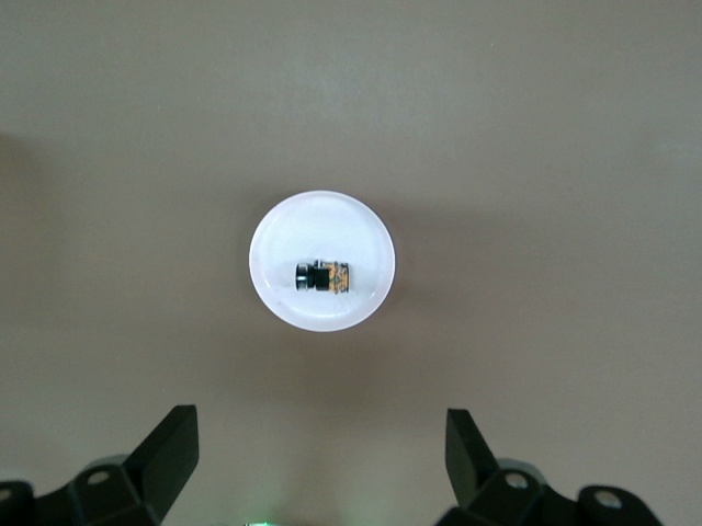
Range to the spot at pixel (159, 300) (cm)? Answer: Estimated at 57.3 cm.
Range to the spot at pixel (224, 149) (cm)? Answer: Estimated at 51.8 cm.
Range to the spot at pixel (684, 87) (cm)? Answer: Estimated at 49.4 cm.
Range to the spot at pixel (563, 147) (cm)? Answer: Estimated at 51.4 cm.
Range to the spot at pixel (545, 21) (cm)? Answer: Estimated at 47.6 cm.
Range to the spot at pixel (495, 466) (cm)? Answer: Estimated at 11.6 cm.
